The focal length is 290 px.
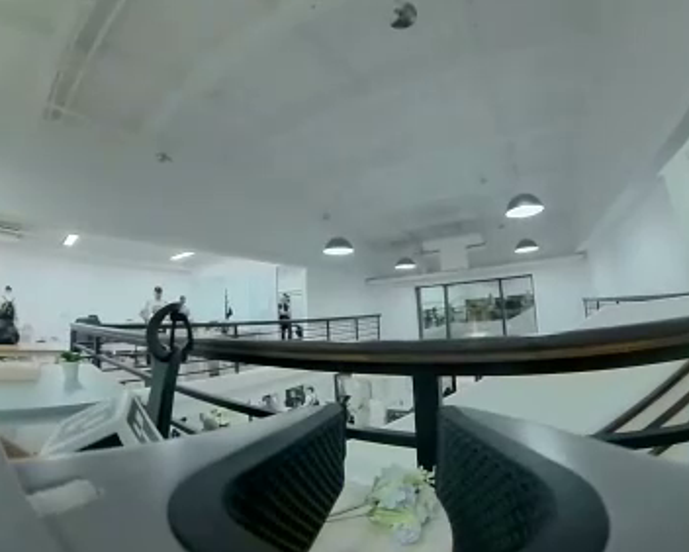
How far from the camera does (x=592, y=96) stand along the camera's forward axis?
2387 millimetres

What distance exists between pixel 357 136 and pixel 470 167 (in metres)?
1.967

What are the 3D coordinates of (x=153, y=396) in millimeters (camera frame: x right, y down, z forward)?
(-510, 315, 709)

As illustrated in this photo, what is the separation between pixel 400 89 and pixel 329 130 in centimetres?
110.9

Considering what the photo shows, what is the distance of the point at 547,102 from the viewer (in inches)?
107.99

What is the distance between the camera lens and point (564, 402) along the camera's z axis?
1.495 m

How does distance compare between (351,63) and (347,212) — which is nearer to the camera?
(351,63)

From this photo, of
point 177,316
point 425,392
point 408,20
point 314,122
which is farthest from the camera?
point 314,122

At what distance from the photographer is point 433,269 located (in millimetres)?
6949

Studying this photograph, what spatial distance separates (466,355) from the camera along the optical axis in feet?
1.811

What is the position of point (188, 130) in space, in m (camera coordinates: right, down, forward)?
(-2.074, -1.850, 3.478)

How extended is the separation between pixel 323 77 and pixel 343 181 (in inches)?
85.34

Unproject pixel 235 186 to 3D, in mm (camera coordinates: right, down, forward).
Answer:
(-1816, -1444, 4730)

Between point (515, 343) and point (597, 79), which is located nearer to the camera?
point (515, 343)

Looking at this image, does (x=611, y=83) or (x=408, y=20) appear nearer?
(x=408, y=20)

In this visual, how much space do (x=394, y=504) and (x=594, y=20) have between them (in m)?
3.652

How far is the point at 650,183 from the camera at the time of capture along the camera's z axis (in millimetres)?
1983

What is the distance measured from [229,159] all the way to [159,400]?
4267 mm

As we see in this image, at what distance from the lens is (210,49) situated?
234.0 cm

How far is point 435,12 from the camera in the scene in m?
1.935

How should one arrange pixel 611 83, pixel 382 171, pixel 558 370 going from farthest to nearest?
pixel 382 171 → pixel 611 83 → pixel 558 370

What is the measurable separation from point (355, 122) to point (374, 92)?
549 mm

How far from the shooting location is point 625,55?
1.405 meters
